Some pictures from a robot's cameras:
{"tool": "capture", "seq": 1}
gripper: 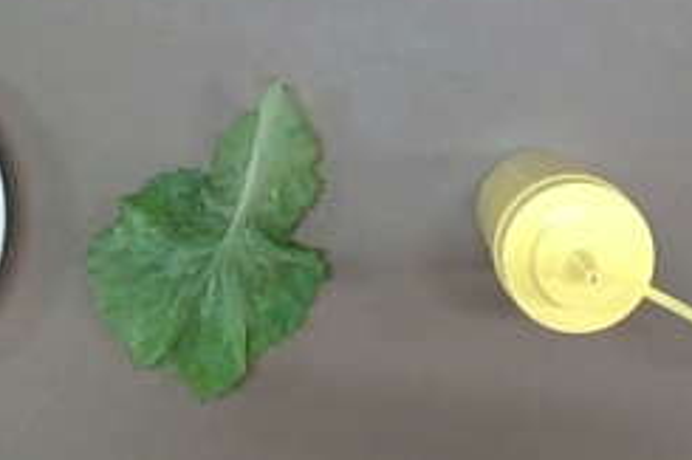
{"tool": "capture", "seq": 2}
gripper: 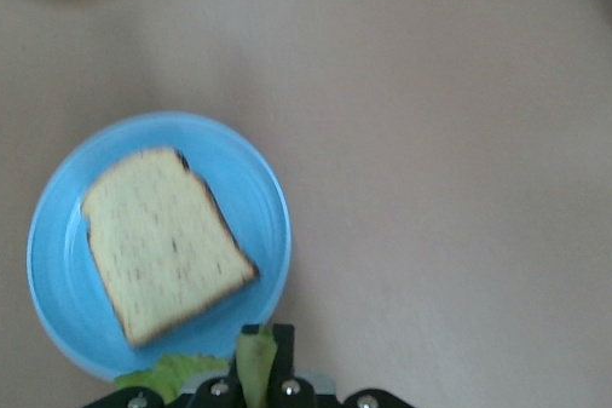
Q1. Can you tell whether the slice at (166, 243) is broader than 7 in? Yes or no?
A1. No.

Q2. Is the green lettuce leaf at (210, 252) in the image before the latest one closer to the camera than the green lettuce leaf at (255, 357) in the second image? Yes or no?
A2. No.

